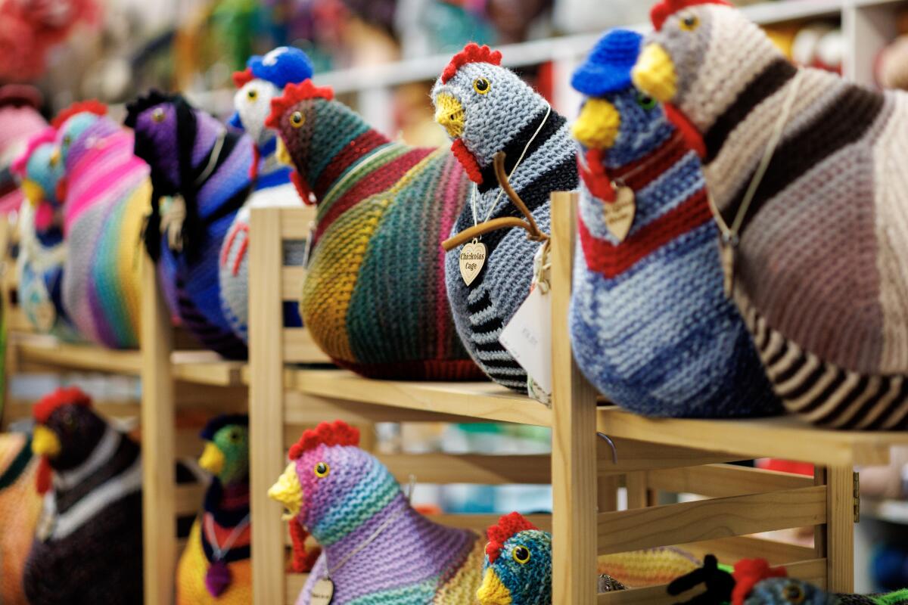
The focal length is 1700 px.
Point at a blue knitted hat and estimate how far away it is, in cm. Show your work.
Location: (608, 63)
Edge pixels: (583, 92), (635, 32)
Size in the image = sqrt((635 - 583)**2 + (92 - 32)**2) = 79 px
Actual size ~ 5.2 cm
Depth = focal length * actual size / size in the image = 1700 * 5.2 / 79 = 111.9 cm
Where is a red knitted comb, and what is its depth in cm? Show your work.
Location: (296, 98)
Edge pixels: (265, 119), (330, 86)
Size in the image = sqrt((330 - 265)**2 + (119 - 86)**2) = 73 px
Actual size ~ 6.3 cm
Depth = focal length * actual size / size in the image = 1700 * 6.3 / 73 = 146.7 cm
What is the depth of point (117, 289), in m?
1.94
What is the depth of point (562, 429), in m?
1.21
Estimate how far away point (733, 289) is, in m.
1.07
